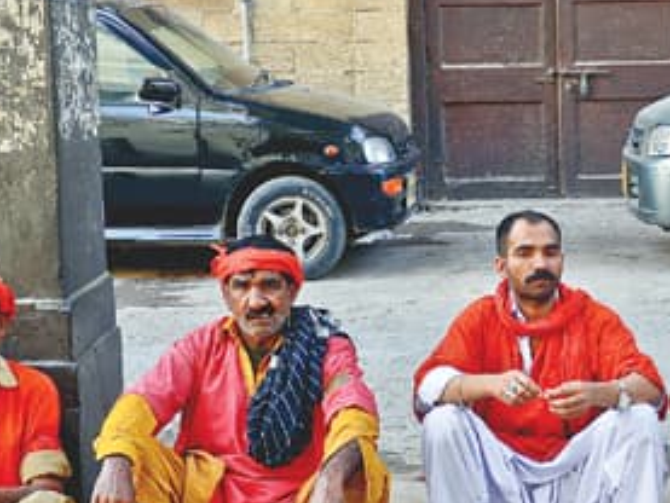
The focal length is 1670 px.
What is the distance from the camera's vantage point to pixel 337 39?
1195cm

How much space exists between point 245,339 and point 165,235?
5.02 meters

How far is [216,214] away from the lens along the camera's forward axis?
9508 millimetres

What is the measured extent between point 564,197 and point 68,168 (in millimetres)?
7549

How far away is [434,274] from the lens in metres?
9.54

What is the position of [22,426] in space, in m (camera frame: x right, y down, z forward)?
(-0.82, 0.46, 4.61)

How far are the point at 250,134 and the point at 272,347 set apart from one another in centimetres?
483

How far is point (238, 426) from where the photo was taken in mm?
4579

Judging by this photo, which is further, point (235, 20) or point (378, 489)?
point (235, 20)

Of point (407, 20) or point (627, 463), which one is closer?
point (627, 463)

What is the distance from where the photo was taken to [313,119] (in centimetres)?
933

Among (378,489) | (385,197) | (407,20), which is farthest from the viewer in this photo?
(407,20)

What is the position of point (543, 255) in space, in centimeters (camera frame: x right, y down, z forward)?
(57, 1, 457)

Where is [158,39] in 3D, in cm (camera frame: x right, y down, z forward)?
(-99, -120, 959)

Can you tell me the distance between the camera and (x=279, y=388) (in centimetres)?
452

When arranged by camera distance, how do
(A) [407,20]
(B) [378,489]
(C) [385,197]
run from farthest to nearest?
(A) [407,20]
(C) [385,197]
(B) [378,489]

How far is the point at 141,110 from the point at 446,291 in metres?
2.00

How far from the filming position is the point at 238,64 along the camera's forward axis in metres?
10.2

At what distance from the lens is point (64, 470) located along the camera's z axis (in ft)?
15.0

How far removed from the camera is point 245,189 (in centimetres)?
954

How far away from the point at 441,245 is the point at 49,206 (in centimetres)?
595

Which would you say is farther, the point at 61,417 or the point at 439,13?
the point at 439,13

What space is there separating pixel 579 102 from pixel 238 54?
2.48m
